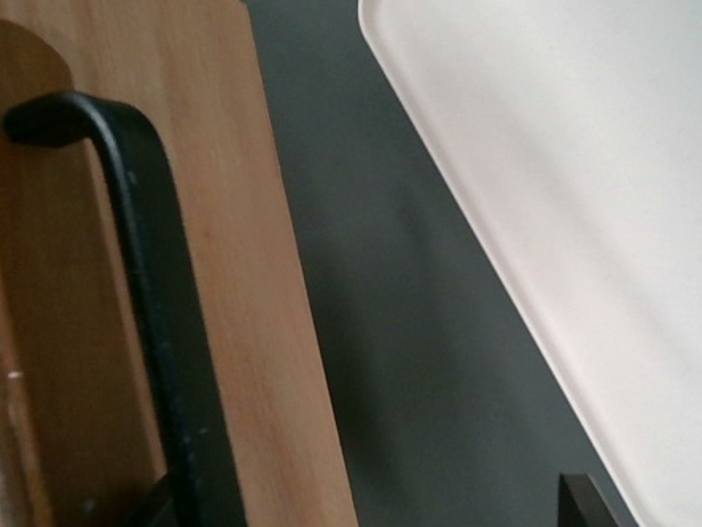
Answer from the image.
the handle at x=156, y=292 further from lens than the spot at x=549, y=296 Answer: no
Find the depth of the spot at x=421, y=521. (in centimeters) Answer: 39.4
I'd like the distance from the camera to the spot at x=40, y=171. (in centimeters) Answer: 14.4
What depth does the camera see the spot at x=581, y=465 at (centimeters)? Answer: 34.2
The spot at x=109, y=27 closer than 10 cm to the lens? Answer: no
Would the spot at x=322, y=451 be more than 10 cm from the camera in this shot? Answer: yes
